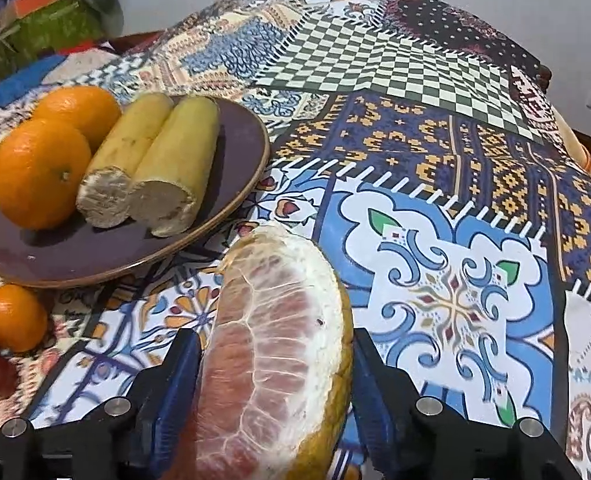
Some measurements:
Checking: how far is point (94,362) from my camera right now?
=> The camera is 4.9 inches from point (94,362).
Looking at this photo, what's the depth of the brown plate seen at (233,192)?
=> Somewhere near 6.6 inches.
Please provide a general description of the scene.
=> A piece of citrus fruit with pink flesh and a thick white rind is seen near dark gripper fingers at the bottom of the view. Beneath it is a cloth bearing several ornate patterns, and a plate of food stands to the upper left.
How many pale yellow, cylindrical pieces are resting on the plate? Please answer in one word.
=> Two
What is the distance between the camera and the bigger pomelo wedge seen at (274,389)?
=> 3.6 inches from the camera.
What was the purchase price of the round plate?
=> The price of the plate cannot be determined from the photo.
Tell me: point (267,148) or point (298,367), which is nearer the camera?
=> It looks like point (298,367) is nearer.
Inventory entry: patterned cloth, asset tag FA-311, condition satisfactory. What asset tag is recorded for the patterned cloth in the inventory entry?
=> FA-311
